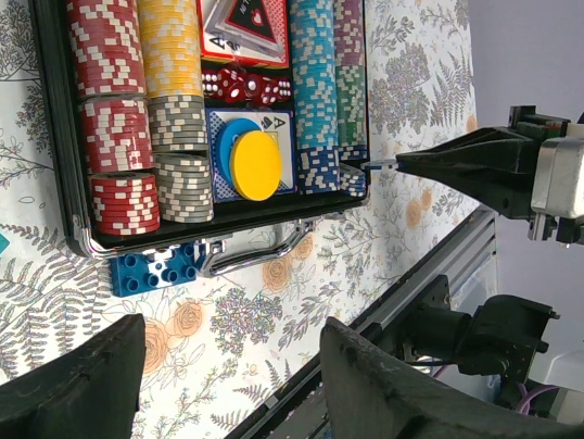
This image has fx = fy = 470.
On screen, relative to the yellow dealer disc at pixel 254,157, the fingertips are lower.
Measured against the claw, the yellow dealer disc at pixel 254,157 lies right.
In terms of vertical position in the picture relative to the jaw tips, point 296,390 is further down.
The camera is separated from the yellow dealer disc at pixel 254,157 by 33.5 centimeters.
